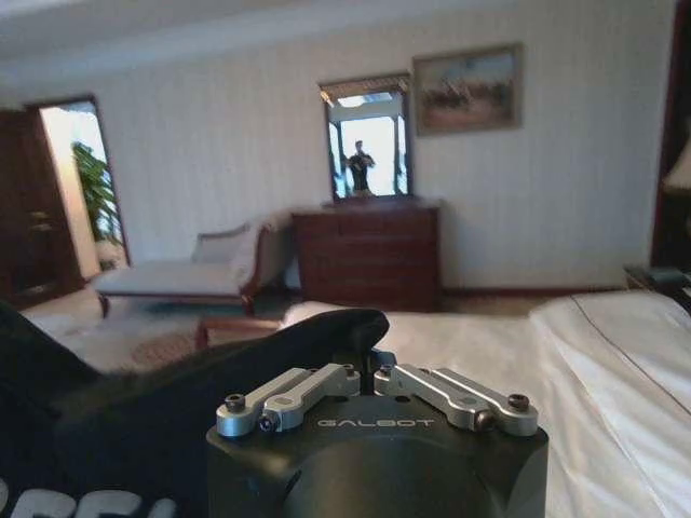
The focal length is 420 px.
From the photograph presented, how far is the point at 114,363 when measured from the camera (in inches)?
115.06

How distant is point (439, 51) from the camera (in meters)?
3.217

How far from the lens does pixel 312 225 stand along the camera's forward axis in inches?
131.77

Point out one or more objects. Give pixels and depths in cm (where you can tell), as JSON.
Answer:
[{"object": "dark dresser", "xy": [367, 254], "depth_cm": 328.5}, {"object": "mirror", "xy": [367, 140]}]

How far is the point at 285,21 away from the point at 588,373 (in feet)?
11.235

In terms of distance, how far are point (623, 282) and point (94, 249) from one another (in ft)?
18.302

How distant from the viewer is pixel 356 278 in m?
3.361

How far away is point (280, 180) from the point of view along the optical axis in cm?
380.9

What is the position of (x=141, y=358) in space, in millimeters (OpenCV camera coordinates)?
(-1404, 699, 2990)

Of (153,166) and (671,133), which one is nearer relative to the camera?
(671,133)

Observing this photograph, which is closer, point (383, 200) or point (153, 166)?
point (383, 200)

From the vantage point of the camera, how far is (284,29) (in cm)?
346.1

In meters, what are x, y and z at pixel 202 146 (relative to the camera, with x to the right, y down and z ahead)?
(-1.275, -1.067, 3.924)

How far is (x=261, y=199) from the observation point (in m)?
3.904

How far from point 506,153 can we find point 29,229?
463.9 centimetres

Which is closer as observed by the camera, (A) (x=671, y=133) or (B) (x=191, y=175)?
(A) (x=671, y=133)

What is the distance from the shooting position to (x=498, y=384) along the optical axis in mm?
1209

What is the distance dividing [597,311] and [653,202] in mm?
2208
